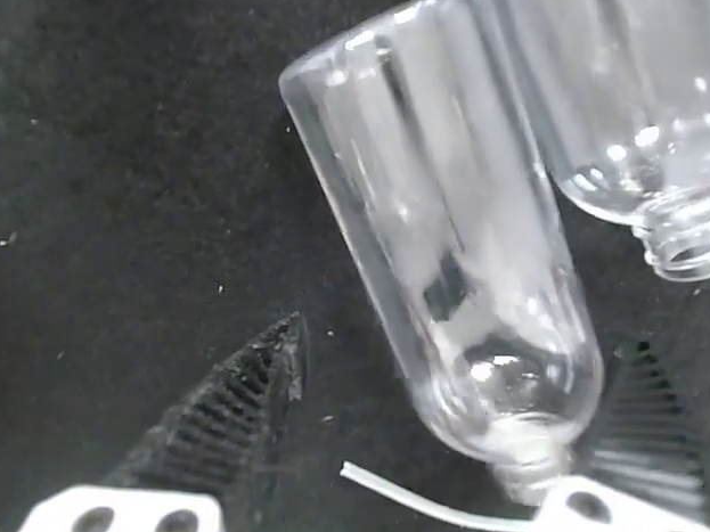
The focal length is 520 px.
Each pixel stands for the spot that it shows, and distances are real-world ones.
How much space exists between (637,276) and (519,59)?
2.58 inches

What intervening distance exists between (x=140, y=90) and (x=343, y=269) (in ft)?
0.213

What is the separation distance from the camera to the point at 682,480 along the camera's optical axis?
0.251ft

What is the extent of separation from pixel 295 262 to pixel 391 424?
0.054 meters

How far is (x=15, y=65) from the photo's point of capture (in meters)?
0.120

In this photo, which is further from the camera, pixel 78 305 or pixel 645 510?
pixel 78 305

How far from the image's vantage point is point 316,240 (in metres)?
0.133

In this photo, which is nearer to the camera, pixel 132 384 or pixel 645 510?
pixel 645 510

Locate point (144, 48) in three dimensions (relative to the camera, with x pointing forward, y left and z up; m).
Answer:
(0.120, 0.049, 0.050)

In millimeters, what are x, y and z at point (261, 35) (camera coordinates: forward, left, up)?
(120, 22, 54)

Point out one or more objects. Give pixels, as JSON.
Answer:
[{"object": "clear plastic bottle", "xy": [449, 223]}]

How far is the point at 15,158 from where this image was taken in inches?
4.90

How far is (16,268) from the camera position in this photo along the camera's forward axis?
0.429ft

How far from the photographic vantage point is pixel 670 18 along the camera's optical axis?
119mm

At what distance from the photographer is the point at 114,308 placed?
13.5 centimetres

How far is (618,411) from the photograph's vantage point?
0.298 feet

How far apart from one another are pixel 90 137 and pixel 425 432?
0.384 feet
